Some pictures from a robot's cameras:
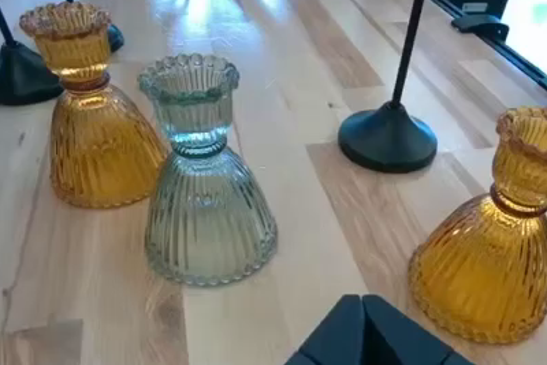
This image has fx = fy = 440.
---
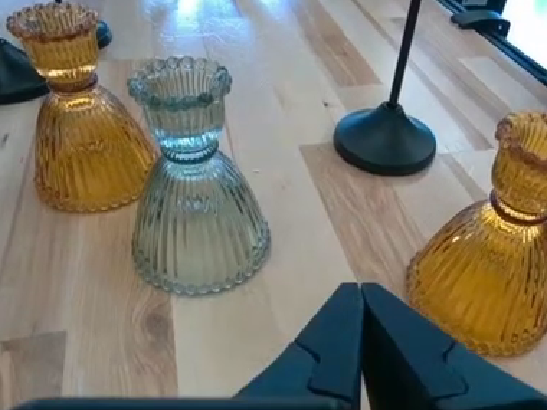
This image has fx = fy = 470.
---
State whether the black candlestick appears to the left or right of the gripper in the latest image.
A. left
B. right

B

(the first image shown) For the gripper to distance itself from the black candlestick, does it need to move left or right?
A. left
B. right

B

